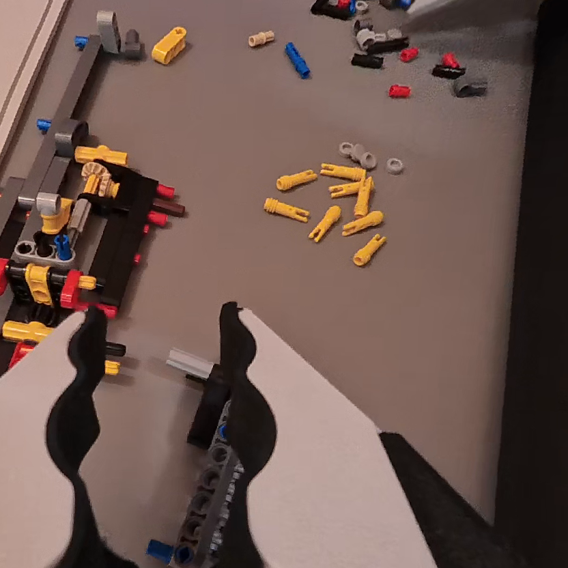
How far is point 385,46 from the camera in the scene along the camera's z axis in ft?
1.143

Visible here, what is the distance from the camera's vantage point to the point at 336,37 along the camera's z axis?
353 mm

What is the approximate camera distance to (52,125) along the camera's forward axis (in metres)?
0.257

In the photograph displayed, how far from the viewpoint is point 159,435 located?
7.53 inches

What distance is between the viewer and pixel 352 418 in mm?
100

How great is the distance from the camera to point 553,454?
0.675 feet

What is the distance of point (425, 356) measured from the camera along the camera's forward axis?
0.790ft
